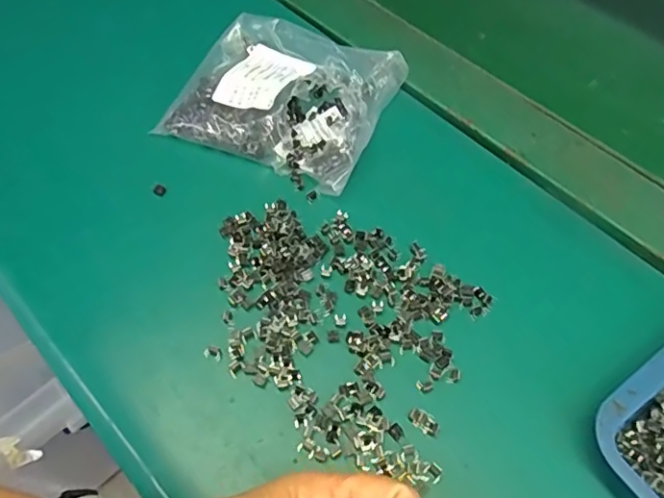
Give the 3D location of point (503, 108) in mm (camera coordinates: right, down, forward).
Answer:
(127, -104, 412)

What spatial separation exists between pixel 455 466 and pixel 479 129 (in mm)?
231

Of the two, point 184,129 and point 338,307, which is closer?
point 338,307

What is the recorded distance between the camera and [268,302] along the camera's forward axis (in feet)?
1.080

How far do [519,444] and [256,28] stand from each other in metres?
0.339

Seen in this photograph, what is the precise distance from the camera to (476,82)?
1.383ft

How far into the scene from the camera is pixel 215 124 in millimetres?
385

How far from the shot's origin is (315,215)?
1.195 feet

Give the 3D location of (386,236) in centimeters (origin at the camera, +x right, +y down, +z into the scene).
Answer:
(3.5, -0.8, 35.5)

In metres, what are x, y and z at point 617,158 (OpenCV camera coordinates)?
(0.200, -0.064, 0.391)

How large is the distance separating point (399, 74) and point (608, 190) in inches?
6.72

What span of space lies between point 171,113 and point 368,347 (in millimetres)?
215

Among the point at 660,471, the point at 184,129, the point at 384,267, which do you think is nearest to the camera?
the point at 660,471

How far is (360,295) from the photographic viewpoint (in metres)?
0.335

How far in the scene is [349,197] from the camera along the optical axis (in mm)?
367

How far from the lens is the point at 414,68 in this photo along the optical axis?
430 mm

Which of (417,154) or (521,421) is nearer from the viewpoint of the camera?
(521,421)

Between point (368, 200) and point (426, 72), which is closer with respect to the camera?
point (368, 200)

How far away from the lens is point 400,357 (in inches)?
12.48

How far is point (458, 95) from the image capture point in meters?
0.418

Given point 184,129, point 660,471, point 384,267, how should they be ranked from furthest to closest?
point 184,129 > point 384,267 > point 660,471

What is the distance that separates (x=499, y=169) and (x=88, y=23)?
630mm

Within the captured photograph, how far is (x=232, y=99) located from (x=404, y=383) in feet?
0.724
